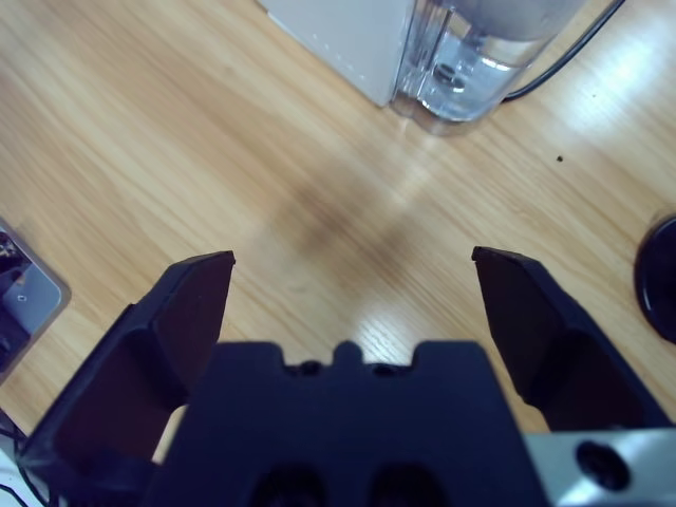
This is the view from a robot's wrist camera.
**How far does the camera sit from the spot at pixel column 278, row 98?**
The camera is 9.8 inches from the spot at pixel column 278, row 98.

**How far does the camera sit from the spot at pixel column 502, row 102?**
The camera is 9.9 inches from the spot at pixel column 502, row 102.

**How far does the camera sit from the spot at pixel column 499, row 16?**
The camera is 5.4 inches from the spot at pixel column 499, row 16.

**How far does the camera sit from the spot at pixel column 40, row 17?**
The camera is 10.0 inches from the spot at pixel column 40, row 17.

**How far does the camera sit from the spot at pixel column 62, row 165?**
The camera is 9.6 inches from the spot at pixel column 62, row 165.

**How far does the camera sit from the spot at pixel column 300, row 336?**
The camera is 9.5 inches from the spot at pixel column 300, row 336.

